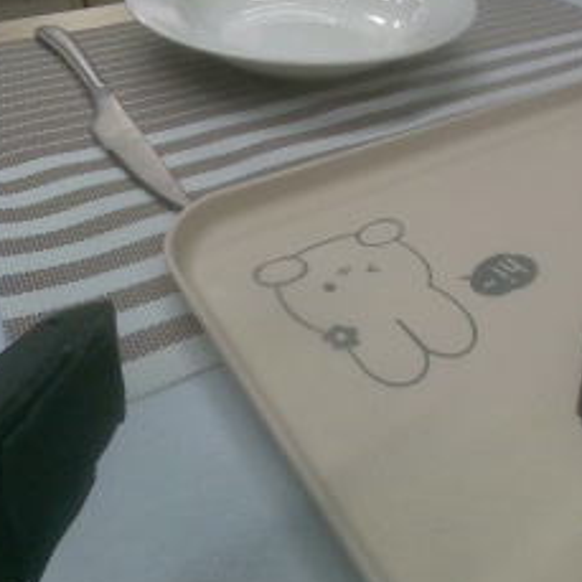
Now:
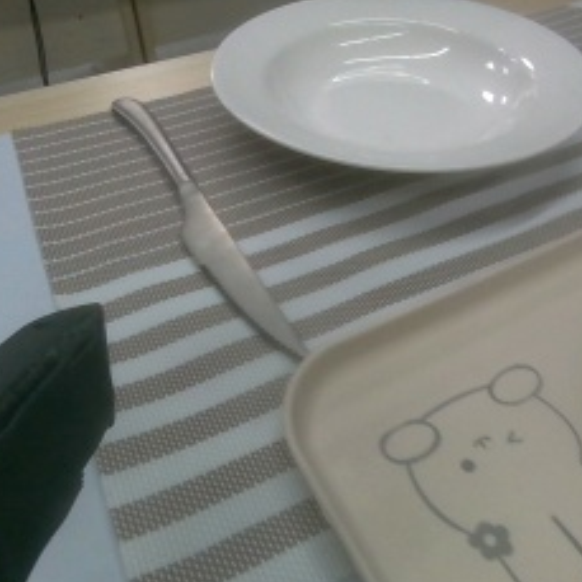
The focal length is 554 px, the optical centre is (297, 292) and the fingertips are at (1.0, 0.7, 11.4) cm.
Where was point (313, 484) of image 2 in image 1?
[194, 303]
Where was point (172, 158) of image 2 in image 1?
[89, 71]
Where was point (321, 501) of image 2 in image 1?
[199, 315]
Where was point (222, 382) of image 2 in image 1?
[118, 234]
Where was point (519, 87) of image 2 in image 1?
[411, 10]
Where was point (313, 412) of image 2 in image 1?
[196, 252]
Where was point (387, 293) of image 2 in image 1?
[275, 169]
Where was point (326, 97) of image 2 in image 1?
[238, 27]
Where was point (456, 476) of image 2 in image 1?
[318, 294]
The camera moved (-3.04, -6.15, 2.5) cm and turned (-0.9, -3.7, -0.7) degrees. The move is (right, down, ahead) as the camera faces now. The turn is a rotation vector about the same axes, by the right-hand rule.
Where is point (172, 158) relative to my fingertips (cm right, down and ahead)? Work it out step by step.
In image 1: (89, 71)
Lens distortion: small
Corrected for the turn = (89, 71) rotated by (0.9, 3.7, 0.7) degrees = (130, 63)
Parallax in y = 63 - 158 = -95 px
Pixels from centre = 63 - 292 = -229 px
Depth = (focal length * move down - pixels from centre * move ahead) / parallax = (554 * (-6.15) - (-229) * 2.5) / (-95) = (-3407.1 - (-572.5)) / (-95) = -2834.6 / (-95) = 29.8 cm
Right of the camera = (x - centre x) * depth / focal length = (172 - 297) * 29.8 / 554 = -6.7 cm
Down from the camera = (y - centre y) * depth / focal length = (158 - 292) * 29.8 / 554 = -7.2 cm
Offset = (right, down, depth) - fingertips = (-6.7, -7.2, 29.8) - (1.0, 0.7, 11.4) = (-7.7, -7.9, 18.4) cm
Between the fingers? no
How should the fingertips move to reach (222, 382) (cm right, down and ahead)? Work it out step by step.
In image 1: (118, 234)
Lens distortion: small
Corrected for the turn = (118, 234) rotated by (0.9, 3.7, 0.7) degrees = (157, 224)
Parallax in y = 224 - 382 = -158 px
Pixels from centre = 224 - 292 = -68 px
Depth = (focal length * move down - pixels from centre * move ahead) / parallax = (554 * (-6.15) - (-68) * 2.5) / (-158) = (-3407.1 - (-170)) / (-158) = -3237.1 / (-158) = 20.5 cm
Right of the camera = (x - centre x) * depth / focal length = (222 - 297) * 20.5 / 554 = -2.8 cm
Down from the camera = (y - centre y) * depth / focal length = (382 - 292) * 20.5 / 554 = 3.3 cm
Offset = (right, down, depth) - fingertips = (-2.8, 3.3, 20.5) - (1.0, 0.7, 11.4) = (-3.8, 2.6, 9.1) cm
Between the fingers? no
